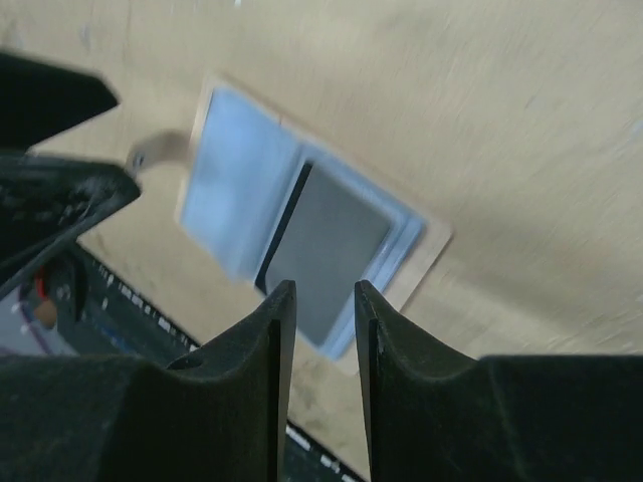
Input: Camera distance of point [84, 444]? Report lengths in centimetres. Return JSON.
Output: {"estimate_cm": 3.0}
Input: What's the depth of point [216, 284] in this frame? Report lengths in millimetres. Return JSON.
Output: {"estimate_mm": 269}
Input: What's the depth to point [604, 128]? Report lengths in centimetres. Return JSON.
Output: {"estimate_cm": 13.2}
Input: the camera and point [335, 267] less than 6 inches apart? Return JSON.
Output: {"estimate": false}
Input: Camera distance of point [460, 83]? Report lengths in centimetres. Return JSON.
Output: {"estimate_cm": 15.3}
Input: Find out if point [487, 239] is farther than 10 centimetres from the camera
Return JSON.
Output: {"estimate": true}
